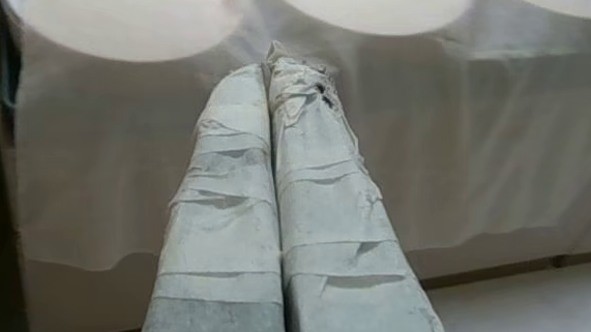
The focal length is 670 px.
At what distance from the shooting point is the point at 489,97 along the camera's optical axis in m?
0.762

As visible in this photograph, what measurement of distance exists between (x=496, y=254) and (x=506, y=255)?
25mm

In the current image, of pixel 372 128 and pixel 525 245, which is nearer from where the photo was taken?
pixel 372 128

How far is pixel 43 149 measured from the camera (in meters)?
0.606

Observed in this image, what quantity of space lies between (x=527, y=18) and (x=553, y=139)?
173mm

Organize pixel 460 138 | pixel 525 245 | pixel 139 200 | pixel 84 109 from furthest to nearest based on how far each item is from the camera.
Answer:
pixel 525 245
pixel 460 138
pixel 139 200
pixel 84 109

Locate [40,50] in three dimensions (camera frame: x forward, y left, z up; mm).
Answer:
(577, 232, 105)

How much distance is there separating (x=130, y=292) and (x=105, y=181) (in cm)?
21.9

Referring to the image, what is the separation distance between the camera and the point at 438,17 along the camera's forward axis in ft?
2.347

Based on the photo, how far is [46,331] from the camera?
833 mm

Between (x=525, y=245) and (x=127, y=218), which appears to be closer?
(x=127, y=218)

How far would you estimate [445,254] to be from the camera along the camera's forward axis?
1.015m

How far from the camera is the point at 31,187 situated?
0.631 m

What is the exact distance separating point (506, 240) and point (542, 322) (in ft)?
0.506

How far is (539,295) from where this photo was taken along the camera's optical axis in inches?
44.39

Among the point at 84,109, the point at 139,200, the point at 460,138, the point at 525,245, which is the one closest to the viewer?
the point at 84,109

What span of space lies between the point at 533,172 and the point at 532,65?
194 millimetres

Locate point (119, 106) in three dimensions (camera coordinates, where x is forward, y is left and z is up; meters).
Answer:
(0.606, 0.166, 0.056)

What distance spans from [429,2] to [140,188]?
366mm

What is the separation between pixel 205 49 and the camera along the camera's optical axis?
2.051 ft

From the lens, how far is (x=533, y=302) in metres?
1.116

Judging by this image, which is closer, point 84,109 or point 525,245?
point 84,109

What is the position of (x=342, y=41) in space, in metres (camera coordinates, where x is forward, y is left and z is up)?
(0.680, -0.045, 0.126)
